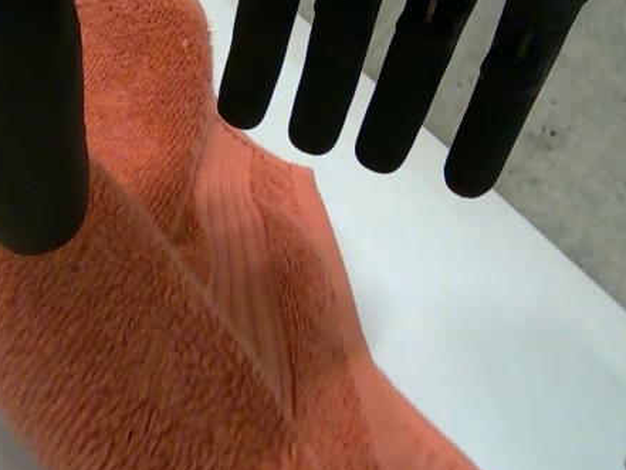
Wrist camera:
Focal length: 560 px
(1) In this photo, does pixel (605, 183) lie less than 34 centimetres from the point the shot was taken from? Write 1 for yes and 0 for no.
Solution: 0
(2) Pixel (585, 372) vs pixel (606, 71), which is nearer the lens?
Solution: Pixel (585, 372)
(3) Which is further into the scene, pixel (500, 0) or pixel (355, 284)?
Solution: Pixel (500, 0)
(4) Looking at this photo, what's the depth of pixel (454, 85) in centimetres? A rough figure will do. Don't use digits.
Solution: Fifty-nine centimetres
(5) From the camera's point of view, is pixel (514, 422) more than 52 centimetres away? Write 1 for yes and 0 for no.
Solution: 0
